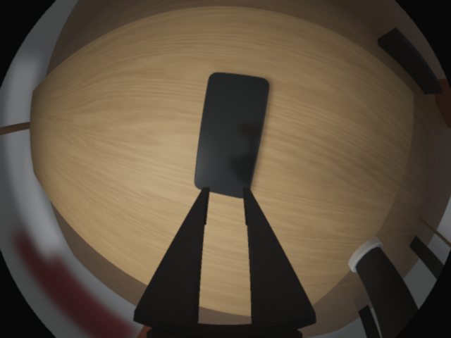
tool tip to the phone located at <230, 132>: 81 millimeters
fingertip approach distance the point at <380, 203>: 9 millimeters
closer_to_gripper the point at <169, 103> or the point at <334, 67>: The point at <169, 103>
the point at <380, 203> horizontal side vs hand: Right
